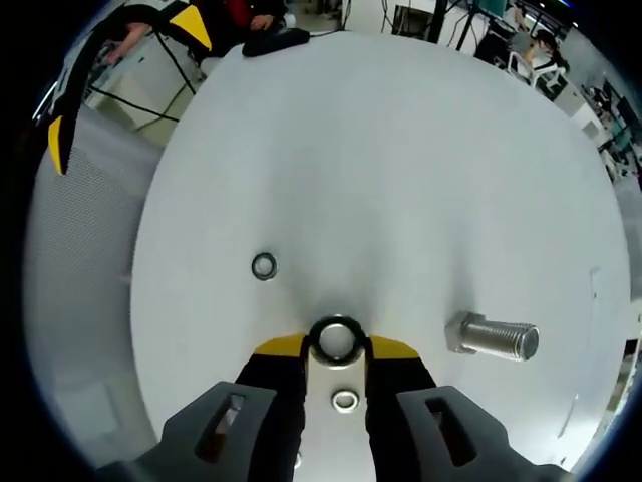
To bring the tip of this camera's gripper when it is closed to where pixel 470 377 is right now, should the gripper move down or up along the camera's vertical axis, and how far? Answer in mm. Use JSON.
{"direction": "down", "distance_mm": 36}

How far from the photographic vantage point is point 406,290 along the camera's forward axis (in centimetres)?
12.9

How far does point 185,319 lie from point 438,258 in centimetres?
19.2

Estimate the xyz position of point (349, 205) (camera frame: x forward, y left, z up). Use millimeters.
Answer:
(145, -15, 28)

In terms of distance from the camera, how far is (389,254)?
13.6 cm

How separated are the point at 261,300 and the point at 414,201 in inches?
5.02

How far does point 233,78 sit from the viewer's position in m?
0.20

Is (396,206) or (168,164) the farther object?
(168,164)

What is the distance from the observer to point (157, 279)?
5.47 inches

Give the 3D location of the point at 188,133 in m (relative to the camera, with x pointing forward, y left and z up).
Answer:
(0.178, 0.159, 0.128)

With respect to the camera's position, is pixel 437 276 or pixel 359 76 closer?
pixel 437 276

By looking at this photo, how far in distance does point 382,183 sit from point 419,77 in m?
0.18

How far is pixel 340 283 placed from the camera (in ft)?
0.44

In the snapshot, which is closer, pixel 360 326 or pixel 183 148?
pixel 360 326

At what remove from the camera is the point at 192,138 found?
17.5 centimetres

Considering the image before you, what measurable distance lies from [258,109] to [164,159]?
0.12m

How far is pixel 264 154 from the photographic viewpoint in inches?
6.32

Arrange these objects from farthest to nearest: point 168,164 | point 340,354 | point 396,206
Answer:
point 168,164 > point 396,206 > point 340,354

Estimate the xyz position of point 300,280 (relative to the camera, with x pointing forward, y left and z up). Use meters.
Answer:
(0.134, 0.018, -0.022)

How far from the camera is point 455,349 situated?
109 mm

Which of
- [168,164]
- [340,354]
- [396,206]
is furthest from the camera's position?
[168,164]

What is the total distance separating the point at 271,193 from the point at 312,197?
0.03 meters

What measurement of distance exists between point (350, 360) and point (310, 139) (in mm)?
168

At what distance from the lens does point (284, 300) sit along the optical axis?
13.2 cm

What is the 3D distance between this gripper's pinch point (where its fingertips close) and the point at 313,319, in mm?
21

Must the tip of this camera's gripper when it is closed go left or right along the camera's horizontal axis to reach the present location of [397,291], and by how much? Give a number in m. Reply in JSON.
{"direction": "right", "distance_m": 0.041}

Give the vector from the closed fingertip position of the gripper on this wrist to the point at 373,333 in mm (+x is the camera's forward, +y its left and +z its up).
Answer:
(-2, -25, 7)
